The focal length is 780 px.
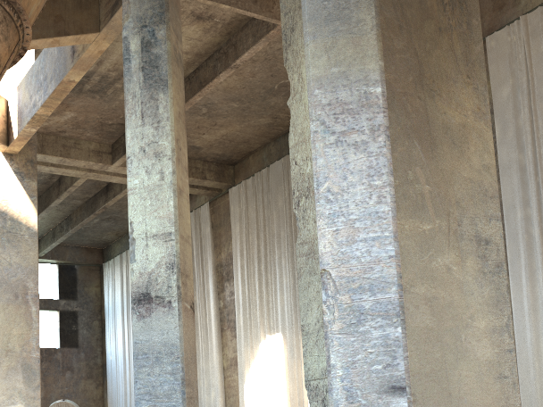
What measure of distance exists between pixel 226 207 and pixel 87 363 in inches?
377

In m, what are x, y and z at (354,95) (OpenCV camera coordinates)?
(0.34, -0.44, 3.47)

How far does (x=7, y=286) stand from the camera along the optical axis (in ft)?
32.5

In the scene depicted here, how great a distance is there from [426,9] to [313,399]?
7.92 ft

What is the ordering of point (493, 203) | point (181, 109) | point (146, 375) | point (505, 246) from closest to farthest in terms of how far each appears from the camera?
1. point (146, 375)
2. point (493, 203)
3. point (181, 109)
4. point (505, 246)

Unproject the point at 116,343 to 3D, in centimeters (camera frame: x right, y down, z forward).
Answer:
(-537, 479, 2662)

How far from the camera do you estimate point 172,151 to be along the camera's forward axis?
501 centimetres

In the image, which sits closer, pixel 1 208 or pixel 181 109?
pixel 181 109

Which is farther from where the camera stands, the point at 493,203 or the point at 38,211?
the point at 38,211

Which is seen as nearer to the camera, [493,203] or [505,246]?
[493,203]

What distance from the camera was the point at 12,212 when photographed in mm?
10265

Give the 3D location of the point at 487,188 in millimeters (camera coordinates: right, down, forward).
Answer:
(1287, -74, 4908)

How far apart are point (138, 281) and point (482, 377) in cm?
210

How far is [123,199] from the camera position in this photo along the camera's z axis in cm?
2388

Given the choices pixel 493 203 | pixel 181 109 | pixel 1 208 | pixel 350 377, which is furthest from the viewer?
pixel 1 208

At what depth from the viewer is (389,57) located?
15.5 ft

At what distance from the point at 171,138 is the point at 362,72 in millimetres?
1847

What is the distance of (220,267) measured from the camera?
21.9 m

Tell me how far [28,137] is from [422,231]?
6882mm

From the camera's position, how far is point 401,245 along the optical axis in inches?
172

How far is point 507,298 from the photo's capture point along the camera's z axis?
4.75 metres

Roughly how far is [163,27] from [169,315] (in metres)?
1.88

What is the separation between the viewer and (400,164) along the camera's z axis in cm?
453
